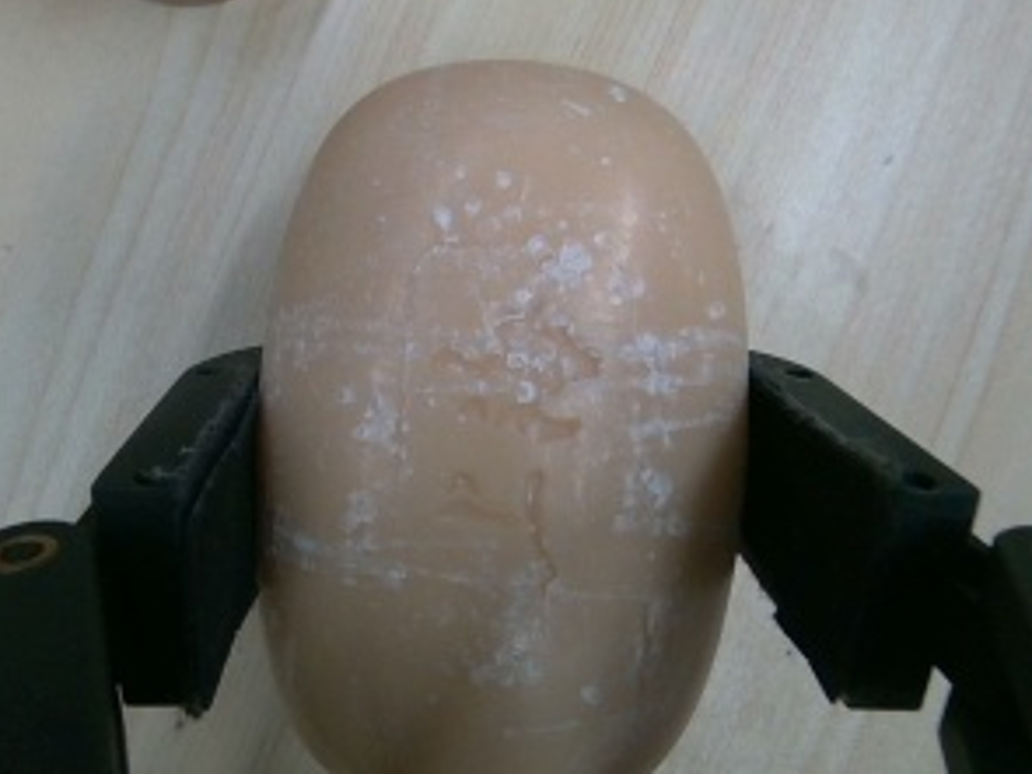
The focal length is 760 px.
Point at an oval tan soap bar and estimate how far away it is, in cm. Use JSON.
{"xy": [505, 362], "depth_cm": 7.2}
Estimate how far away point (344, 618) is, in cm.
7.4
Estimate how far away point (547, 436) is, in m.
0.071
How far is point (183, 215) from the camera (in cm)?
12.6
